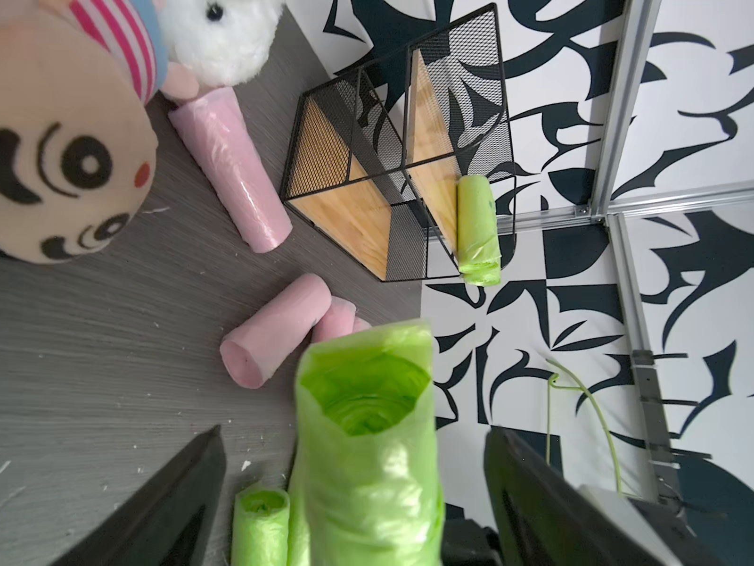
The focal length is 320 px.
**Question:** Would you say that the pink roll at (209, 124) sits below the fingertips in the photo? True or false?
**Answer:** False

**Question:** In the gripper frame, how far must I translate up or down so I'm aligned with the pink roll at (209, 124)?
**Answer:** Up: 7.3 centimeters

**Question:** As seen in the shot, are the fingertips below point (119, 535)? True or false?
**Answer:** False

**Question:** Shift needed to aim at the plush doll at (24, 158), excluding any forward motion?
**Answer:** Left: 12.1 centimeters / up: 7.1 centimeters

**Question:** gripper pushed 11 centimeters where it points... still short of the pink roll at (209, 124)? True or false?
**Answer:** True

